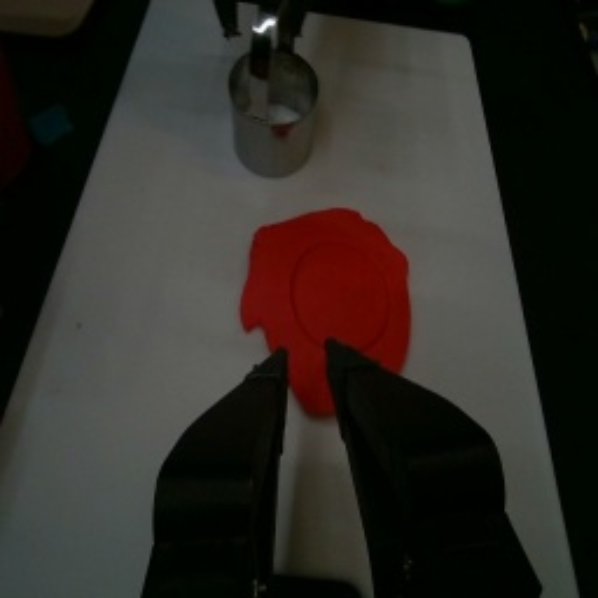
The z-distance from the camera to pixel (171, 143) is 25.9 cm.
Looking at pixel (188, 36) and pixel (183, 167), the one further back is pixel (188, 36).
Seen from the camera, pixel (115, 517) lies at a depth of 17.0 cm.
Pixel (75, 426) lies at roughly 18.4 cm from the camera.
Pixel (183, 167) and pixel (188, 36) are 11.4 cm apart.
Pixel (489, 237) sits 25.4 cm from the camera.
